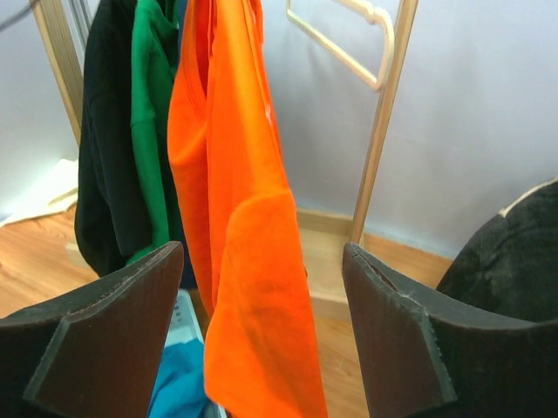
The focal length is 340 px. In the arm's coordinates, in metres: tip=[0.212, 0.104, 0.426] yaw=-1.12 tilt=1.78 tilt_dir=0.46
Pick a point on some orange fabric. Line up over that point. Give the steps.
Orange fabric: pixel (235, 196)
Spot straight below the gripper: (261, 285)
Gap right in the image ≈ -0.014 m
Gap up in the image ≈ 0.030 m
Image right, in the arm's axes = (cos(yaw), sin(yaw)) = (cos(-1.12), sin(-1.12)) = (0.436, -0.900)
Image up, in the arm's axes = (-sin(yaw), cos(yaw)) = (0.900, 0.436)
Move = gap right × image right + gap up × image up = -0.014 × (0.436, -0.900) + 0.030 × (0.900, 0.436) = (0.021, 0.026) m
Target = tip + move = (0.212, 0.104) + (0.021, 0.026) = (0.233, 0.130) m
Length of the move = √(0.021² + 0.026²) = 0.033 m
Lined up to begin with (within 0.02 m)? 0.033 ≥ 0.02, so no
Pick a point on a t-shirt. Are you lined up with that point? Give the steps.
T-shirt: pixel (117, 199)
Spot straight below the gripper: (261, 285)
Gap right in the image ≈ -0.161 m
Gap up in the image ≈ 0.184 m
Image right, in the arm's axes = (cos(yaw), sin(yaw)) = (cos(-1.12), sin(-1.12)) = (0.436, -0.900)
Image up, in the arm's axes = (-sin(yaw), cos(yaw)) = (0.900, 0.436)
Move = gap right × image right + gap up × image up = -0.161 × (0.436, -0.900) + 0.184 × (0.900, 0.436) = (0.095, 0.225) m
Target = tip + move = (0.212, 0.104) + (0.095, 0.225) = (0.307, 0.329) m
Length of the move = √(0.095² + 0.225²) = 0.244 m
Lined up (within 0.02 m)? 0.244 ≥ 0.02, so no
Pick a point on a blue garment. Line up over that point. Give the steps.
Blue garment: pixel (179, 395)
Spot straight below the gripper: (261, 285)
Gap right in the image ≈ -0.096 m
Gap up in the image ≈ 0.070 m, ignoring height (the point only appears below the landing spot because of the viewpoint)
Image right, in the arm's axes = (cos(yaw), sin(yaw)) = (cos(-1.12), sin(-1.12)) = (0.436, -0.900)
Image up, in the arm's axes = (-sin(yaw), cos(yaw)) = (0.900, 0.436)
Move = gap right × image right + gap up × image up = -0.096 × (0.436, -0.900) + 0.070 × (0.900, 0.436) = (0.021, 0.117) m
Target = tip + move = (0.212, 0.104) + (0.021, 0.117) = (0.233, 0.221) m
Length of the move = √(0.021² + 0.117²) = 0.119 m
Lined up to begin with (within 0.02 m)? 0.119 ≥ 0.02, so no
